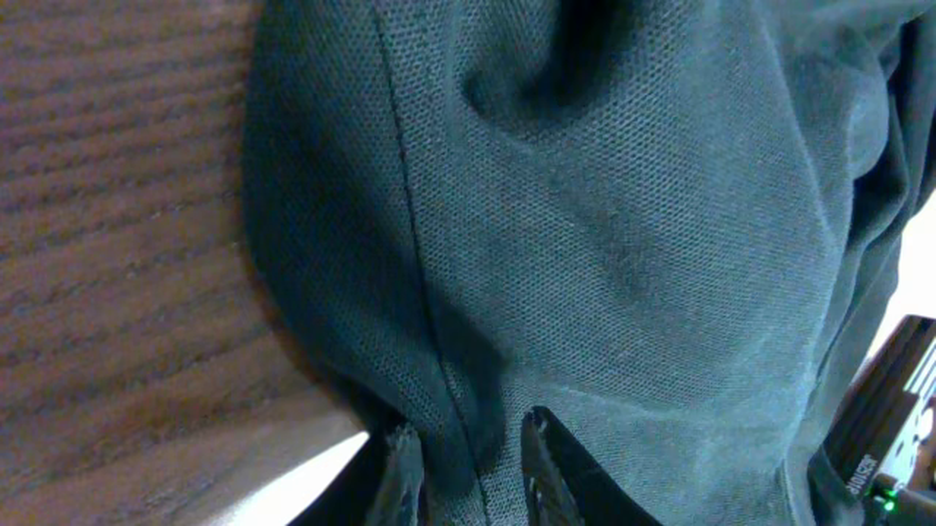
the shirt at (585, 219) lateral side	right
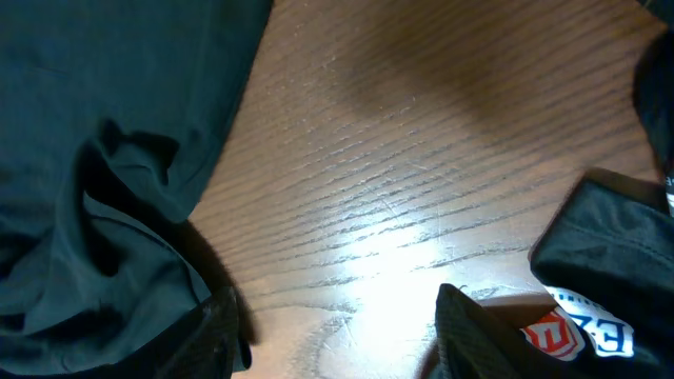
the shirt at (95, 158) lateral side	left
